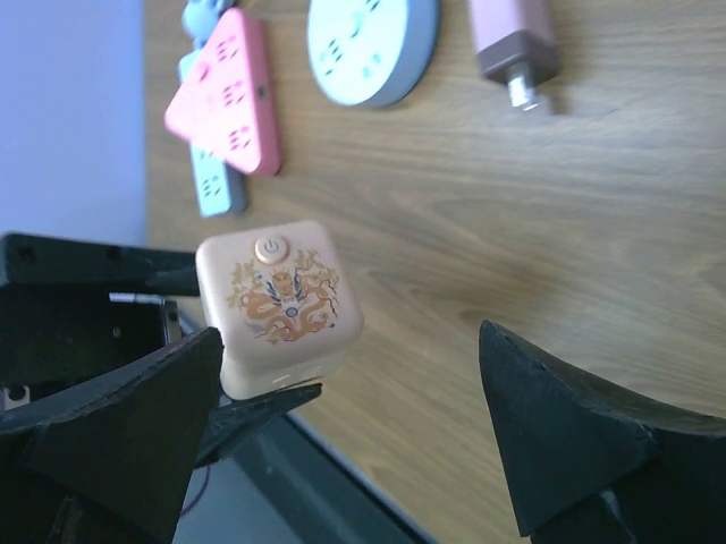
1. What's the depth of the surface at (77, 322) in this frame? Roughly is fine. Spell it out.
twenty centimetres
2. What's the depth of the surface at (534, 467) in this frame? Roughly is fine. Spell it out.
ten centimetres
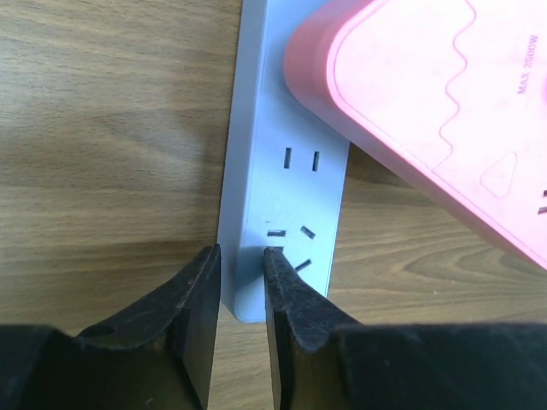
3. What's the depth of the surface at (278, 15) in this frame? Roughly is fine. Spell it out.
fourteen centimetres
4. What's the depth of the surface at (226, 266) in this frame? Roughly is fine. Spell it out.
sixteen centimetres
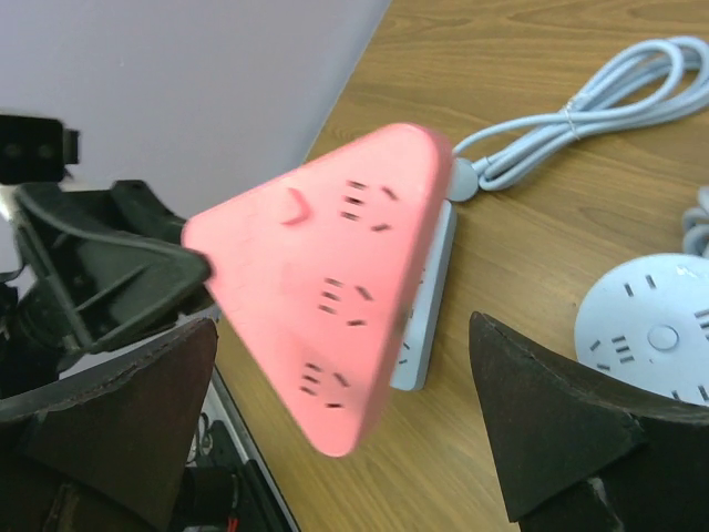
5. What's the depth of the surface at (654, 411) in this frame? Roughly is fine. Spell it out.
seven centimetres
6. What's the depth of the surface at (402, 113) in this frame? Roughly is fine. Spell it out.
fifty-two centimetres
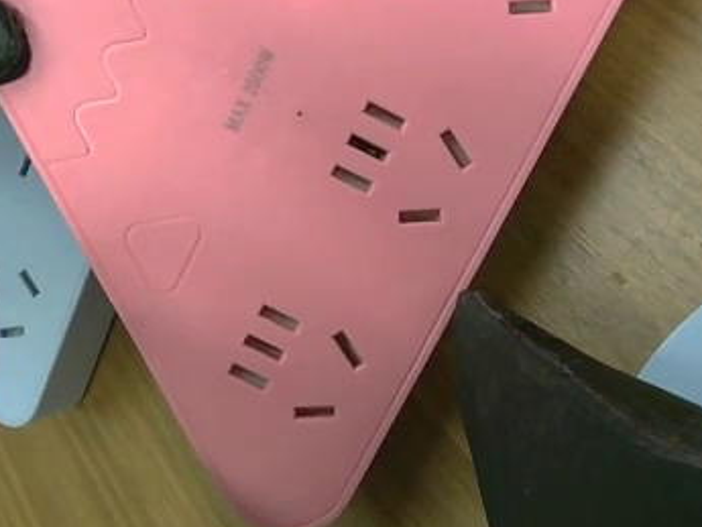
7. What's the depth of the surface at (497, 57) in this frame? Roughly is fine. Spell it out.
fifteen centimetres
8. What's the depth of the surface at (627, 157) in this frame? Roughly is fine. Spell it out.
sixteen centimetres
